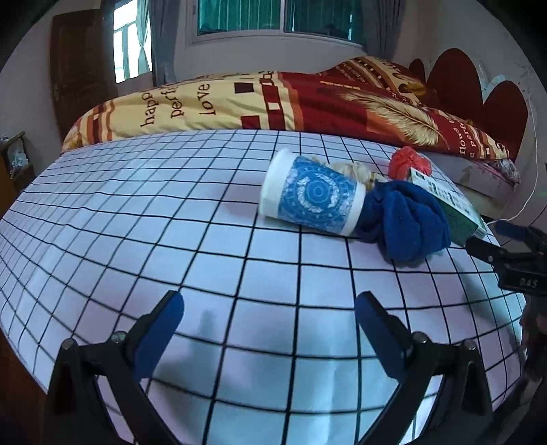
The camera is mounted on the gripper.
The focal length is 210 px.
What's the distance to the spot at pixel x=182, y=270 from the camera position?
The camera is 16 cm from the spot at pixel x=182, y=270.
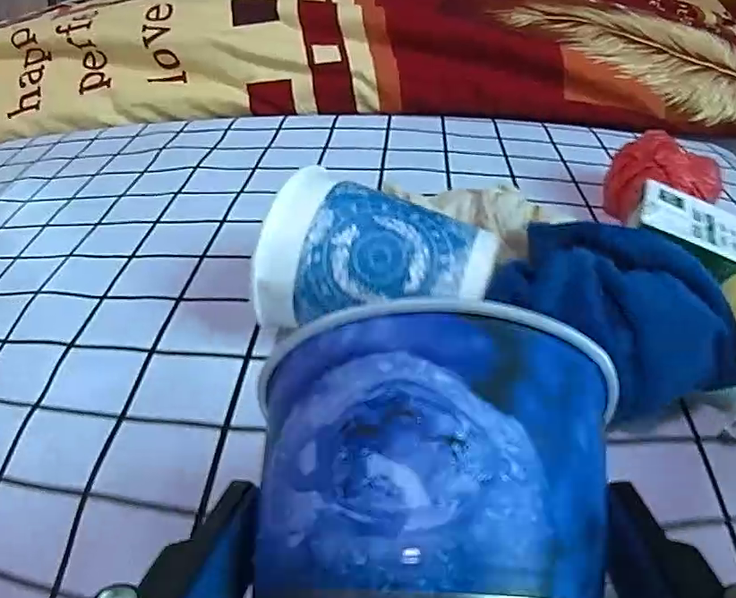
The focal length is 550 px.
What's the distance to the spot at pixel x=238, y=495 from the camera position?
The camera is 11 cm from the spot at pixel x=238, y=495.
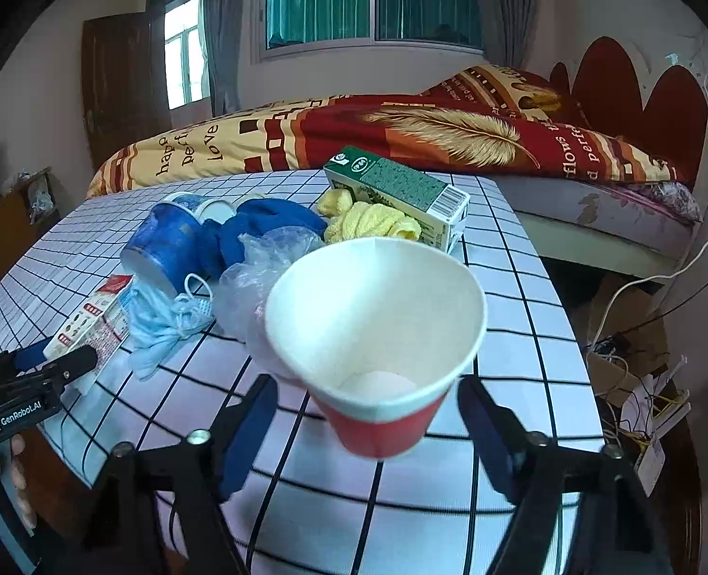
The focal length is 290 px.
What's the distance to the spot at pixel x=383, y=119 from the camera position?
The camera is 49 cm from the spot at pixel x=383, y=119.
